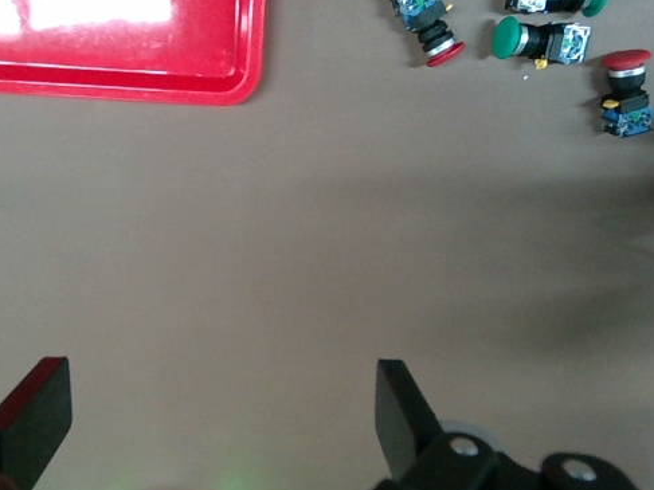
Rotate the picture 90 degrees clockwise: which edge, top or bottom, is the red tray near <77, 89> now closer to?
Answer: top
To push the red buttons near <430, 20> off the farther of the photo's left and right edges, which side of it do I poke, right or left?
Answer: right
